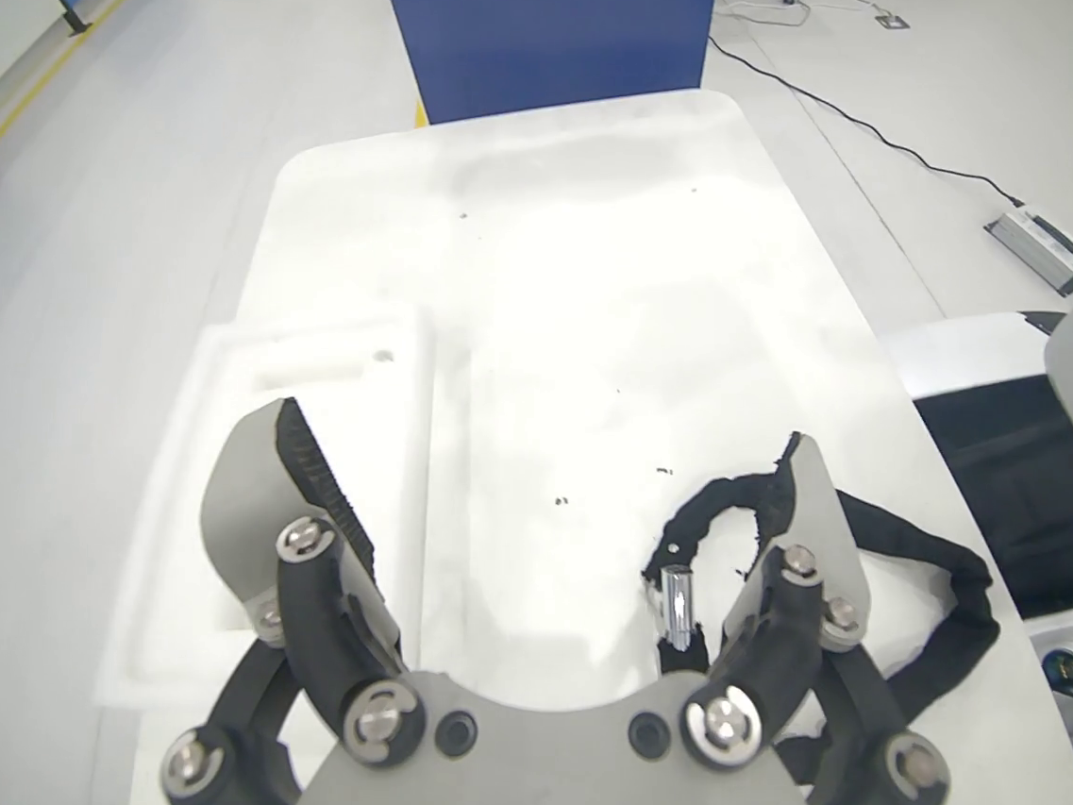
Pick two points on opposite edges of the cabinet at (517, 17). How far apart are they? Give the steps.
True size: about 40.2 cm
Endpoints: (396, 17), (711, 17)
Size in pixels = 711 - 396 = 315 px
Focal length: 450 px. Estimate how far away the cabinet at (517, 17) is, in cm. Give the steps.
Distance = focal length * true size / size in pixels = 450 * 40.2 / 315 = 57.4 cm
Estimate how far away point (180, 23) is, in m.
2.326
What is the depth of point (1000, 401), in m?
0.636
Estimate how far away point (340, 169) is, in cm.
55.9
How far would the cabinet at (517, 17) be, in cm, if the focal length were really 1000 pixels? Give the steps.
Distance = focal length * true size / size in pixels = 1000 * 40.2 / 315 = 127.6 cm
